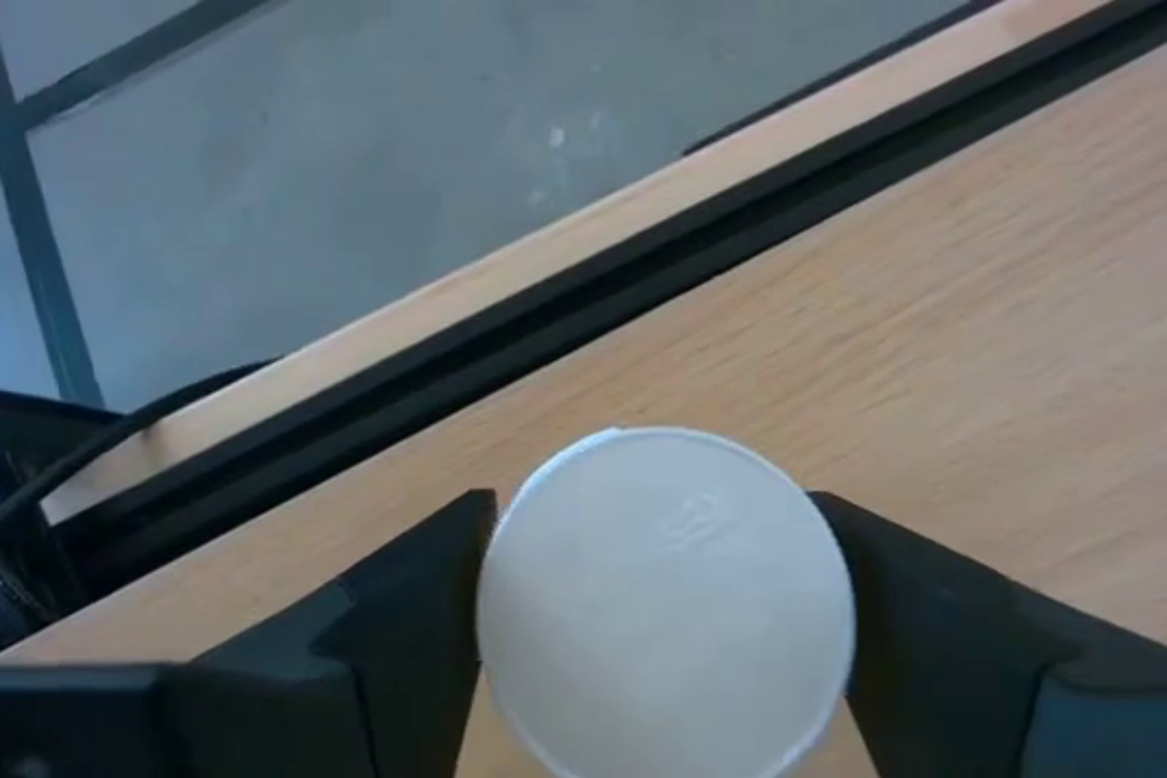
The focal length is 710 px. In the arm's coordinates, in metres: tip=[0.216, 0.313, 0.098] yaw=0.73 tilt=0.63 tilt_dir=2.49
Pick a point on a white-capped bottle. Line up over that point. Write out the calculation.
White-capped bottle: pixel (668, 598)
Where the gripper would land: (651, 520)
Error right in the picture ≈ 0.003 m
Error up in the picture ≈ -0.012 m
Picture right, in the arm's axes = (cos(yaw), sin(yaw)) = (cos(0.73), sin(0.73)) = (0.745, 0.667)
Picture up, in the arm's axes = (-sin(yaw), cos(yaw)) = (-0.667, 0.745)
Move = error right × picture right + error up × picture up = 0.003 × (0.745, 0.667) + (-0.012) × (-0.667, 0.745) = (0.010, -0.007) m
New position = tip + move = (0.216, 0.313) + (0.010, -0.007) = (0.226, 0.306) m
Length of the move = √(0.010² + (-0.007)²) = 0.012 m
Lined up before the move (within 0.02 m)? 0.012 < 0.02, so yes
